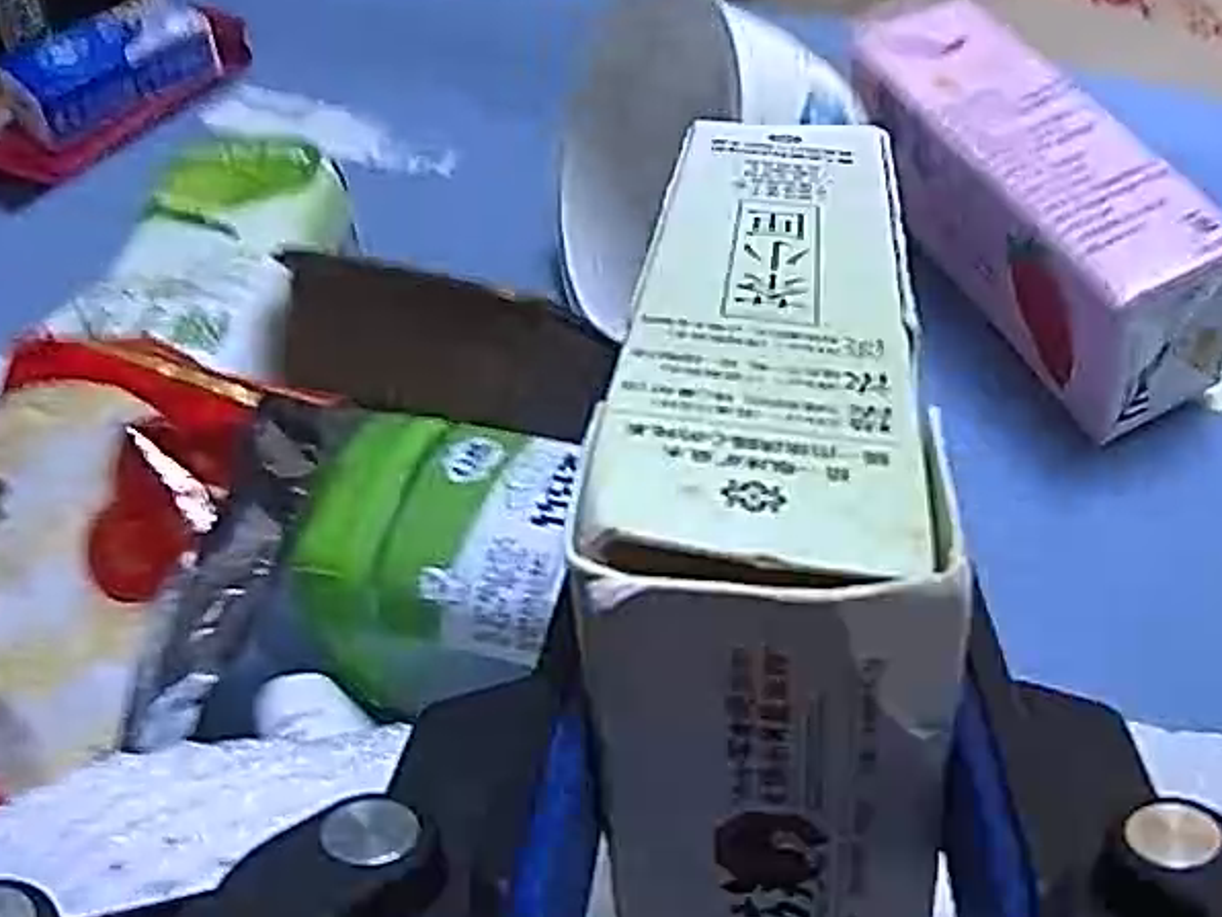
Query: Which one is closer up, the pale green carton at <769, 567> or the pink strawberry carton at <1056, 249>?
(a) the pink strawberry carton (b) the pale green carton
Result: b
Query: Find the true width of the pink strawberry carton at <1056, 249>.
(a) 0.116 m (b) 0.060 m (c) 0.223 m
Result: b
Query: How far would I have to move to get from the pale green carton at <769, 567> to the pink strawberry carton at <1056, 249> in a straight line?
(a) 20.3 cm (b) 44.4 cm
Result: a
